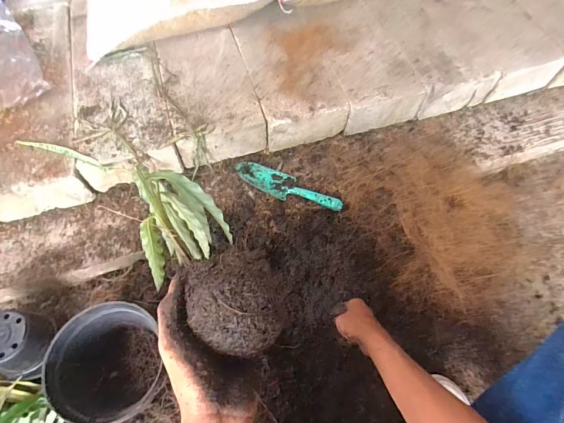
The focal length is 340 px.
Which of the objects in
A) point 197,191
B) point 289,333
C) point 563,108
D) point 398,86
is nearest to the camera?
point 197,191

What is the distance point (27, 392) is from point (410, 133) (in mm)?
997

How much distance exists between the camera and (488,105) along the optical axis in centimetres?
91.8

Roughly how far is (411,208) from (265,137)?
367mm

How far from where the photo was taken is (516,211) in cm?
86.3

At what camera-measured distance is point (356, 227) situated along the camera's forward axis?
0.76m

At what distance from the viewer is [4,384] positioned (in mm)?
651

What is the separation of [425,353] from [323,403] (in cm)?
23.2

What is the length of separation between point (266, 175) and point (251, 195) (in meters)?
0.06

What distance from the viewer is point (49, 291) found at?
0.73m

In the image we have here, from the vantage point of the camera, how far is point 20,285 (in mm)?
702

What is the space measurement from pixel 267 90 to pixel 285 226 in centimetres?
32.9

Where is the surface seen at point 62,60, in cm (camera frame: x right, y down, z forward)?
(-55.4, -38.0, 85.1)

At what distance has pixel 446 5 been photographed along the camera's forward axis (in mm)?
940

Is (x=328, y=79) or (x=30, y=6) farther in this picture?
(x=30, y=6)

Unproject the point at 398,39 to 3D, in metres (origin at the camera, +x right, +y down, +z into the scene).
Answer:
(0.301, -0.446, 0.876)

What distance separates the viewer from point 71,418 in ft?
1.66

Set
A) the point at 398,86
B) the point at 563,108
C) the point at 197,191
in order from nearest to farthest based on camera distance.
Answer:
the point at 197,191, the point at 398,86, the point at 563,108

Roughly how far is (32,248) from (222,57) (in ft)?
2.06

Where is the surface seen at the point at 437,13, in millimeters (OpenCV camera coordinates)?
(425, -539, 921)

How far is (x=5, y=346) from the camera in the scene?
1.884 feet

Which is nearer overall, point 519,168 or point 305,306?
point 305,306
